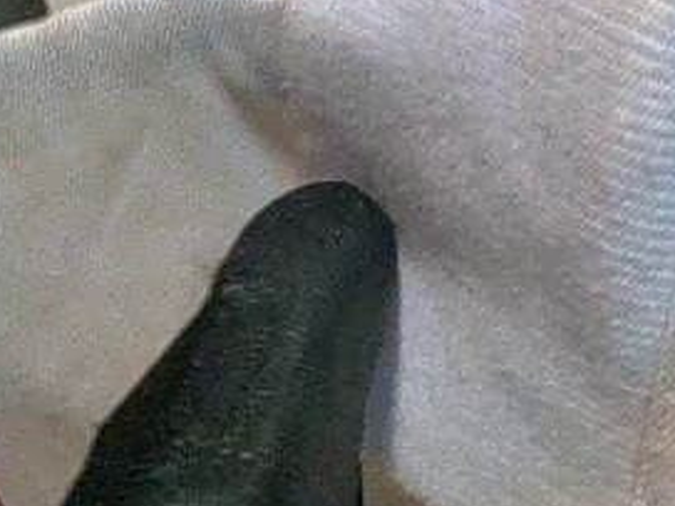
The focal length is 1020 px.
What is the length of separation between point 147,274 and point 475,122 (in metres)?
0.058

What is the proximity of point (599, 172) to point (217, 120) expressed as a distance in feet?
0.170

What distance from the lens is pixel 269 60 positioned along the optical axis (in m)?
0.110

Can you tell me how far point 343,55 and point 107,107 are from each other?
0.124 feet

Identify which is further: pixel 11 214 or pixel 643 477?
pixel 11 214

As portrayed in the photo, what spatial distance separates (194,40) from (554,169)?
48 mm

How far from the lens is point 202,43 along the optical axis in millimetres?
114

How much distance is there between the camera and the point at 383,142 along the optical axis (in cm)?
10.3

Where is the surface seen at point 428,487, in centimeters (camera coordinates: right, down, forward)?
(1.0, 2.4, 10.6)

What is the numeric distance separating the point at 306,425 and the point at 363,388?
0.074 feet

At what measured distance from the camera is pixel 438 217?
0.329 feet

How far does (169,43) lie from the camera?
4.59 inches

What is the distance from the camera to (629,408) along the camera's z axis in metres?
0.092

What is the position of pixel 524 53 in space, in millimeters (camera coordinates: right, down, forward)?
(17, -18, 88)

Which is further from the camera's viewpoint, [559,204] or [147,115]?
[147,115]

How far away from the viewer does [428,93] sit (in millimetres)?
97

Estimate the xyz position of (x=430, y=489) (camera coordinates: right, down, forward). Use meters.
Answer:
(0.010, 0.025, 0.106)

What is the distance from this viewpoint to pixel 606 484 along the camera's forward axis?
0.316 ft

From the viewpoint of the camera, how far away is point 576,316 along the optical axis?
0.091 m
